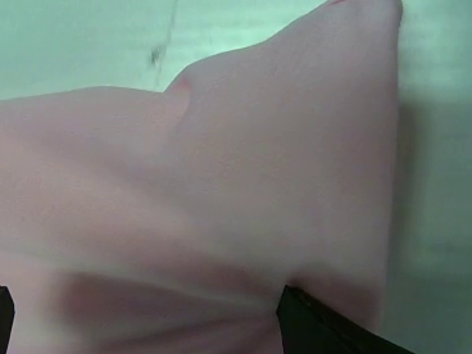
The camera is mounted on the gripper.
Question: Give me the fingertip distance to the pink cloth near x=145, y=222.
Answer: 2.4 centimetres.

